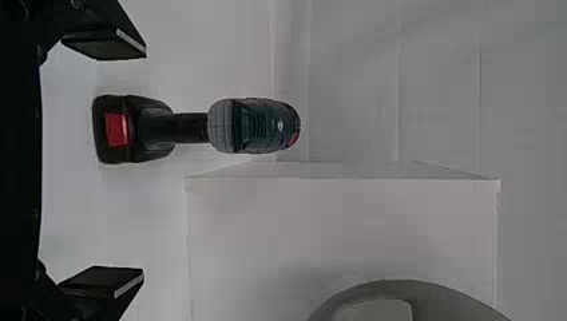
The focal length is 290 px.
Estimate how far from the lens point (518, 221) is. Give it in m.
Maybe 0.837 m.
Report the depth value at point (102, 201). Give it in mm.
The camera is 266 mm from point (102, 201).
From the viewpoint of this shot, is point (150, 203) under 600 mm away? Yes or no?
Yes
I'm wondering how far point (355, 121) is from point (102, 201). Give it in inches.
Approximately 30.7 in.
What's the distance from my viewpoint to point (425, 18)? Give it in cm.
Depth: 86.3 cm.
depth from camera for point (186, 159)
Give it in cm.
About 41.9 cm.
